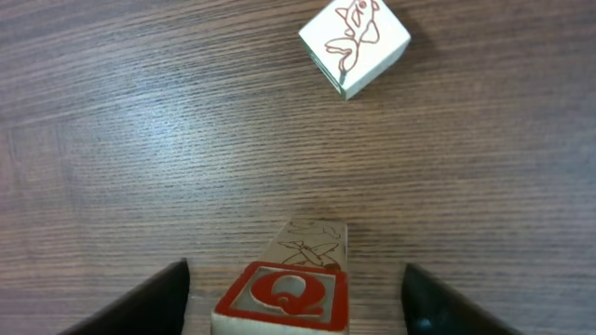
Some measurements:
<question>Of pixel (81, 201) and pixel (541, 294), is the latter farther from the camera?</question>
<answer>No.</answer>
